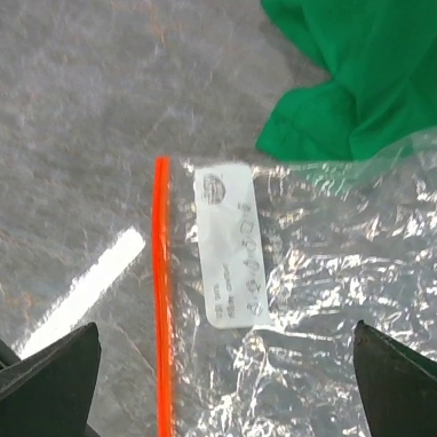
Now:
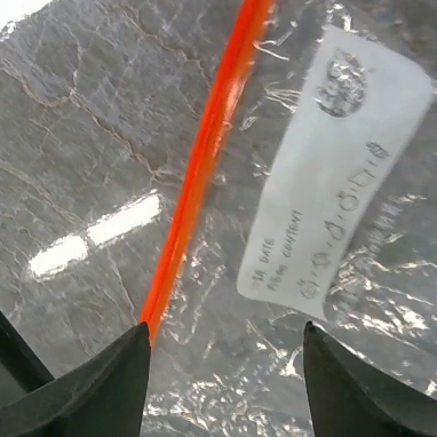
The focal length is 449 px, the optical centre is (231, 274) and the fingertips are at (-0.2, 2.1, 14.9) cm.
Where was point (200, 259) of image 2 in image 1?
[182, 316]
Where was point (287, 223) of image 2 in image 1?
[222, 272]
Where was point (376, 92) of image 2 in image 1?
[228, 183]
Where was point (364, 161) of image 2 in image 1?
[241, 217]
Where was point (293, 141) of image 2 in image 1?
[203, 225]
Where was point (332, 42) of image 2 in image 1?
[199, 174]
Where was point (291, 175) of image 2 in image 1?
[211, 244]
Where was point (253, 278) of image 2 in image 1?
[215, 311]
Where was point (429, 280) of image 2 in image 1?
[320, 266]
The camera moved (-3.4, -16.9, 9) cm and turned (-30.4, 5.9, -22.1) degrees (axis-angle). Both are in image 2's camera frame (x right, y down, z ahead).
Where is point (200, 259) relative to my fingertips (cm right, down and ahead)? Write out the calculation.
Match in image 1: (182, 316)
Lens distortion: small
Corrected for the turn = (182, 316) rotated by (30.4, -5.9, 22.1) degrees = (163, 33)
Shift in y = 33 − 259 = -226 px
Pixels from centre = 33 − 274 = -241 px
Depth = (focal length × move down − pixels from centre × move ahead) ÷ shift = (449 × (-16.9) − (-241) × 9) ÷ (-226) = (-7588.1 − (-2169)) ÷ (-226) = -5419.1 ÷ (-226) = 24.0 cm
Right of the camera = (x − centre x) × depth ÷ focal length = (200 − 231) × 24.0 ÷ 449 = -1.7 cm
Down from the camera = (y − centre y) × depth ÷ focal length = (259 − 274) × 24.0 ÷ 449 = -0.8 cm
From the fingertips = (right, down, depth) − fingertips = (-1.7, -0.8, 24.0) − (-0.2, 2.1, 14.9) = (-1.5, -2.9, 9.1) cm
Would closing now pinch that exact spot? no
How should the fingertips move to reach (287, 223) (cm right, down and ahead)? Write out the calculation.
Match in image 1: (222, 272)
Lens distortion: small
Corrected for the turn = (222, 272) rotated by (30.4, -5.9, 22.1) degrees = (224, -1)
Shift in y = -1 − 223 = -224 px
Pixels from centre = -1 − 274 = -275 px
Depth = (focal length × move down − pixels from centre × move ahead) ÷ shift = (449 × (-16.9) − (-275) × 9) ÷ (-224) = (-7588.1 − (-2475)) ÷ (-224) = -5113.1 ÷ (-224) = 22.8 cm
Right of the camera = (x − centre x) × depth ÷ focal length = (287 − 231) × 22.8 ÷ 449 = 2.8 cm
Down from the camera = (y − centre y) × depth ÷ focal length = (223 − 274) × 22.8 ÷ 449 = -2.6 cm
From the fingertips = (right, down, depth) − fingertips = (2.8, -2.6, 22.8) − (-0.2, 2.1, 14.9) = (3.0, -4.7, 7.9) cm
Would closing now pinch that exact spot? no
